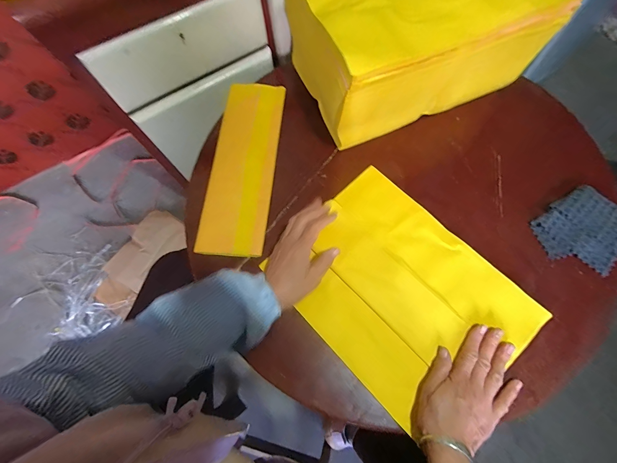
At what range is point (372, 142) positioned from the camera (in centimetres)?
56.3

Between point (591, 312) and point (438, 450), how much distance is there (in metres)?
0.32

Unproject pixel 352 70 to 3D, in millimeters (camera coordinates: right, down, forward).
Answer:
(56, -205, 369)

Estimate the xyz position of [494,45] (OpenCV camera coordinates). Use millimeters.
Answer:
(271, -272, 421)

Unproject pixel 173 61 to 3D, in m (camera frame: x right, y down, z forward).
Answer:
(-0.259, -0.327, 0.560)

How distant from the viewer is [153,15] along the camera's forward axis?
509 millimetres

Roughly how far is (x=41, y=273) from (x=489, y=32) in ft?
4.58

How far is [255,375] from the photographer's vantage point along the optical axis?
88.3 centimetres

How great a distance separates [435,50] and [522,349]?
43.6cm

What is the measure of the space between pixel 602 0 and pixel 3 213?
228.6cm

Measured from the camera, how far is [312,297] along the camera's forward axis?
455mm

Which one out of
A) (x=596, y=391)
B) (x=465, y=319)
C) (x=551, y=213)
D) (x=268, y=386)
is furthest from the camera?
(x=596, y=391)

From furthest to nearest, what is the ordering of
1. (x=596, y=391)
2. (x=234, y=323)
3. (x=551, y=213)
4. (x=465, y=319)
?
(x=596, y=391) > (x=551, y=213) > (x=465, y=319) > (x=234, y=323)

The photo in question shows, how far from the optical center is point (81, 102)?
1057 mm

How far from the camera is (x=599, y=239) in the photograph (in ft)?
1.54

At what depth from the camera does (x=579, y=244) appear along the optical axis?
470 millimetres

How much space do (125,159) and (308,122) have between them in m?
0.94

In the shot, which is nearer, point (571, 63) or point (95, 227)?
point (95, 227)

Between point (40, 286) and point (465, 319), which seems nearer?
point (465, 319)

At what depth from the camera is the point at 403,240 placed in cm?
48.3

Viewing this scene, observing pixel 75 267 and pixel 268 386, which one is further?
pixel 75 267

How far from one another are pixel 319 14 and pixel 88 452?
1.740 feet

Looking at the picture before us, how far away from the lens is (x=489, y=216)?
50.2 centimetres
